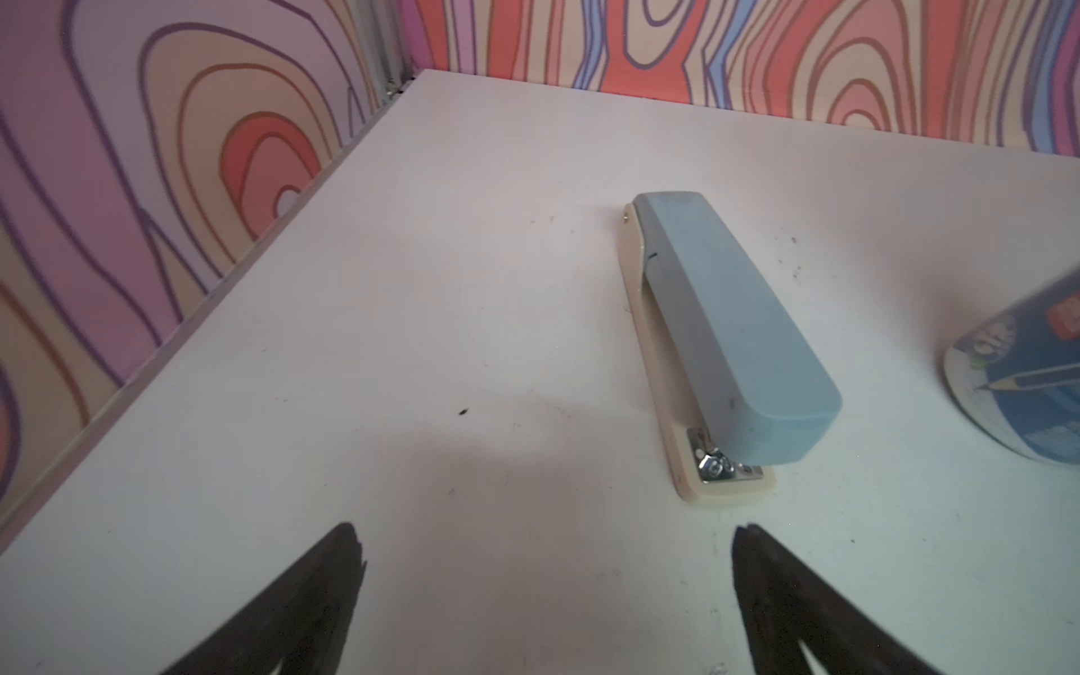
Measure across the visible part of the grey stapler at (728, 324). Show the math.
Actual size ≈ 13.7 cm
Endpoints: (697, 193), (768, 490)
Size in the image = √((768 - 697)² + (490 - 193)²) = 305 px
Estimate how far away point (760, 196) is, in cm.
28.4
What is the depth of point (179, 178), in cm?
24.4
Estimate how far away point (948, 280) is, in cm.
23.9
